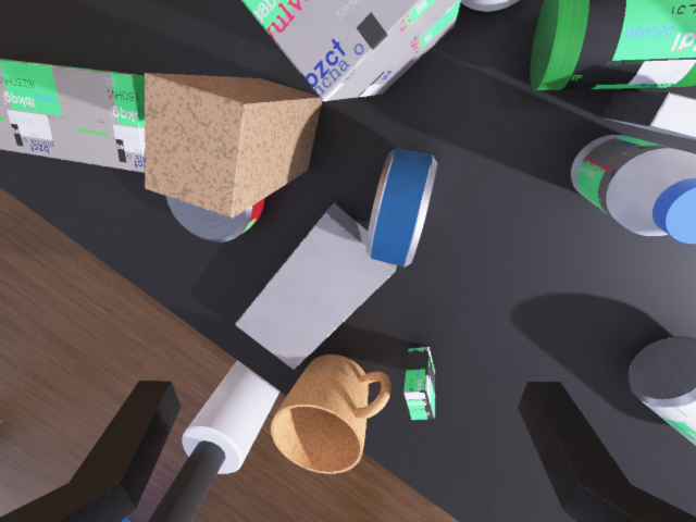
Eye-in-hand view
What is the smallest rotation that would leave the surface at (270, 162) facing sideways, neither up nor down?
0°.
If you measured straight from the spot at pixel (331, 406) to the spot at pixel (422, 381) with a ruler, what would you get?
8.6 centimeters.
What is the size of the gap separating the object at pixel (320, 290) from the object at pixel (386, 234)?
0.6 centimeters.
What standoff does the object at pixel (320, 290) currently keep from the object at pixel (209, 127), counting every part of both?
3.7 centimeters.
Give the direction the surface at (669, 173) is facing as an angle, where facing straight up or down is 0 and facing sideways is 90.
64°.
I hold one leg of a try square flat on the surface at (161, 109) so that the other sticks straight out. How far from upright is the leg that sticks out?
0°.
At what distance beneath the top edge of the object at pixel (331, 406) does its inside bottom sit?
7.9 centimeters.
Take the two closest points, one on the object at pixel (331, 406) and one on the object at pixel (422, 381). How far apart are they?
1.6 centimeters.
